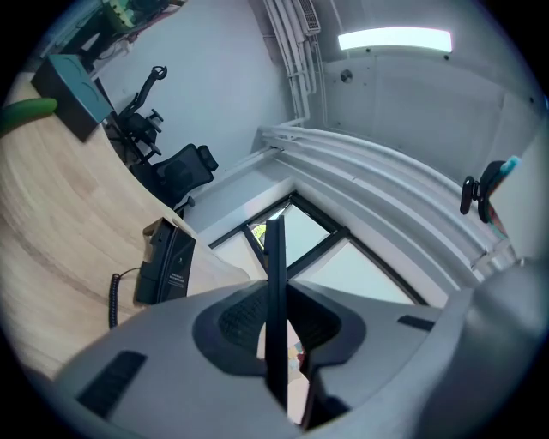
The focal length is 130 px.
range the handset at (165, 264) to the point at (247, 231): 1.37 metres
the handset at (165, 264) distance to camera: 0.21 metres
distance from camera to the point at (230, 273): 0.65 metres
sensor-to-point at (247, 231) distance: 1.57 metres
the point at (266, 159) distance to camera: 2.04 metres
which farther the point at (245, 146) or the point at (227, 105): The point at (245, 146)
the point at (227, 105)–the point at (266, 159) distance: 1.04 metres
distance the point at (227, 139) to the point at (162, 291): 2.22 metres
